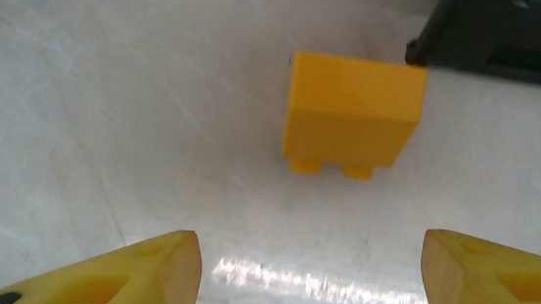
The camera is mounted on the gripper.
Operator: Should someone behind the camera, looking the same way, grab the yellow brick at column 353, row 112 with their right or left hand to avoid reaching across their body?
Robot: Right.
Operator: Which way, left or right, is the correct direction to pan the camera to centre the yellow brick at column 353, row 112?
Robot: Right.
